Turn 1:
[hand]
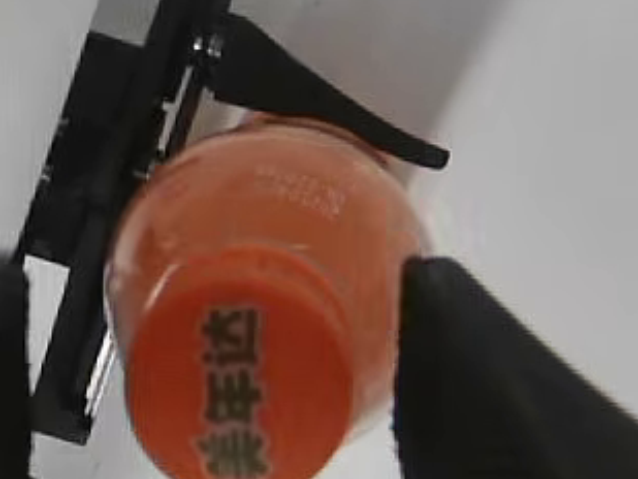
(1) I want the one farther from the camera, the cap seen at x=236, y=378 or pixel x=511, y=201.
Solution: Pixel x=511, y=201 is the farther one.
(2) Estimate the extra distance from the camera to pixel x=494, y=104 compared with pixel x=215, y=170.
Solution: Roughly 7.4 inches.
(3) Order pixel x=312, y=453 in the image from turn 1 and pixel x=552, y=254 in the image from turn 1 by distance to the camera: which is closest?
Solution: Closer: pixel x=312, y=453 in the image from turn 1
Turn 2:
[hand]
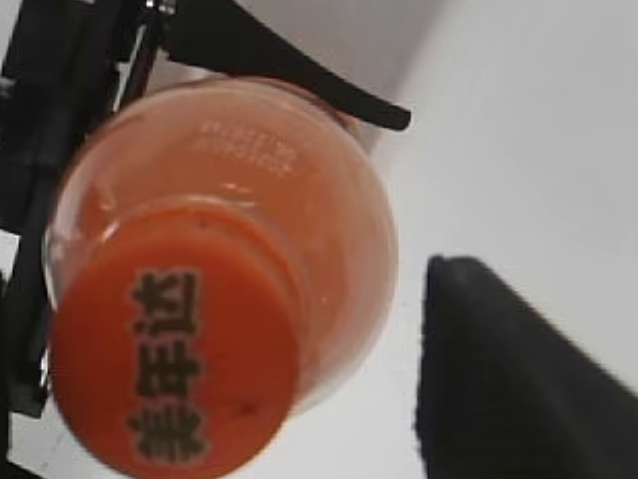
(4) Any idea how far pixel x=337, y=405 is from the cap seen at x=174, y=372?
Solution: That's roughly 10.3 inches.
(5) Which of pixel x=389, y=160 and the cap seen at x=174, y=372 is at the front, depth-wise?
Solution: It's the cap seen at x=174, y=372.
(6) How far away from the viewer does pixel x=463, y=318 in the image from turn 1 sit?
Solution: Estimated at 4.1 inches.
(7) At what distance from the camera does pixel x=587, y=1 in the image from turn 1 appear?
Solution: 13.6 inches, roughly.
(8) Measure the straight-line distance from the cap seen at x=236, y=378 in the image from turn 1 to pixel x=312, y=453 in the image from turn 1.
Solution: I get 0.5 inches.
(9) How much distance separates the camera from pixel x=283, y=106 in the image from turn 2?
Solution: The camera is 6.4 inches from pixel x=283, y=106 in the image from turn 2.
